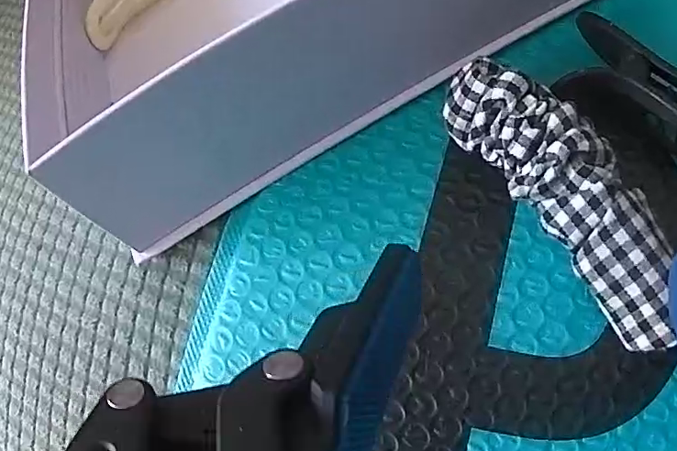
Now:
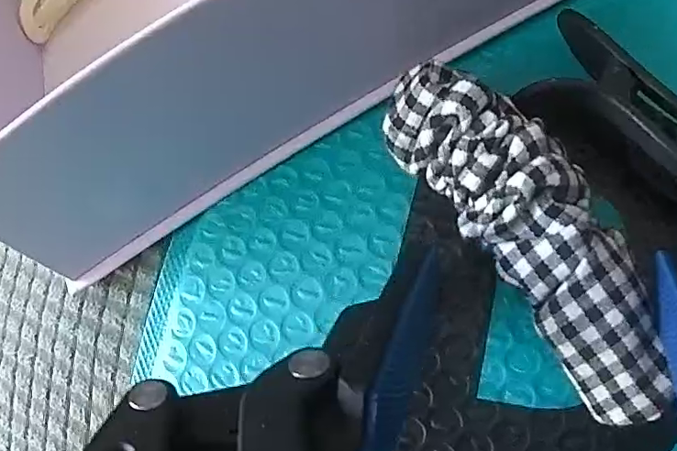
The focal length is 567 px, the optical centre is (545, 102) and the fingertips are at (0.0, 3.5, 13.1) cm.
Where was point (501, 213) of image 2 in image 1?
[543, 175]
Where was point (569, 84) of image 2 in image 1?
[594, 72]
